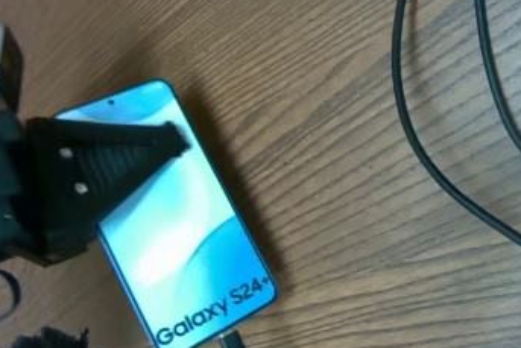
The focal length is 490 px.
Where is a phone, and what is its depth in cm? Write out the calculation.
Pixel: (186, 257)
Edge pixels: (104, 243), (219, 181)
Span in pixels = √((219 - 104)² + (243 - 181)²) = 131 px
Real span ≈ 7.4 cm
Distance = focal length × real span / span in pixels = 490 × 7.4 / 131 = 27.7 cm
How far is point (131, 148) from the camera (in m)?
0.28
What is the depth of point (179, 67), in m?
0.35
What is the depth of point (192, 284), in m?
0.29
